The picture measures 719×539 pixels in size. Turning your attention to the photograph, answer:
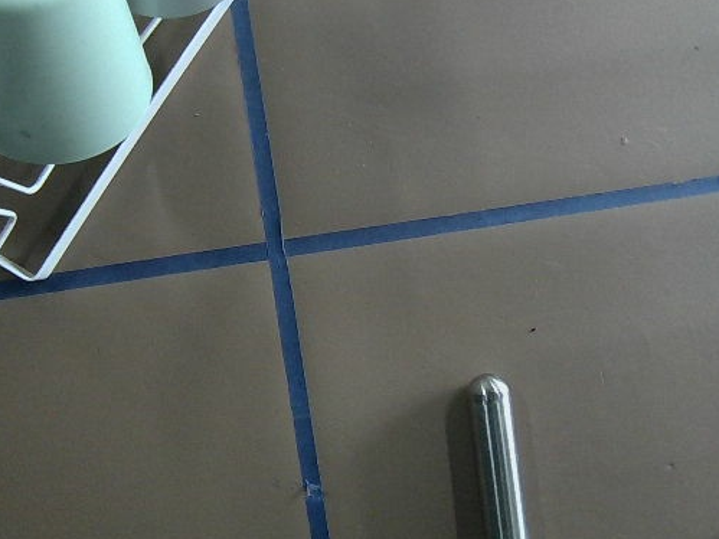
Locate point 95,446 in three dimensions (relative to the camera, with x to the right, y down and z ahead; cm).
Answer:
(-13.8, 9.3, 36.2)

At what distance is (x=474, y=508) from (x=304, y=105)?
0.242 metres

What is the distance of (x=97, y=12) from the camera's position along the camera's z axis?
0.225 metres

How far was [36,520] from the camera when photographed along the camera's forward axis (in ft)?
1.182

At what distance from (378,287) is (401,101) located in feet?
0.341

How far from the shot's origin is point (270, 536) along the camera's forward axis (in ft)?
1.211

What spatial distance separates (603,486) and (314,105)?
0.269 m

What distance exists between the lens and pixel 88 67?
0.237 m

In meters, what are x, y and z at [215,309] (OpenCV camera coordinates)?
(-0.077, 0.021, 0.365)

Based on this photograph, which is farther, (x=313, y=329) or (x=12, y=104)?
(x=313, y=329)

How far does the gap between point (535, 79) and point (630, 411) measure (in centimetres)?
19.7

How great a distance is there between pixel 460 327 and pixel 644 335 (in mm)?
108

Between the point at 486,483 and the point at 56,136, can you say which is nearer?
the point at 56,136

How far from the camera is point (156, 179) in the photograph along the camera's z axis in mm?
361

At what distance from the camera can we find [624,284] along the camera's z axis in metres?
0.380

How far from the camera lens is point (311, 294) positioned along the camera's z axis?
36.8cm

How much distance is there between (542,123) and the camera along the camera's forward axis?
37.4cm

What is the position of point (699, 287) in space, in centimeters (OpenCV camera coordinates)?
(19.8, 1.1, 38.3)

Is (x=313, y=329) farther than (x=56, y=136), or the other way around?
(x=313, y=329)

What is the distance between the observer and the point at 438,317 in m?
0.373

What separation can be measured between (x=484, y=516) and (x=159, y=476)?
0.579 ft
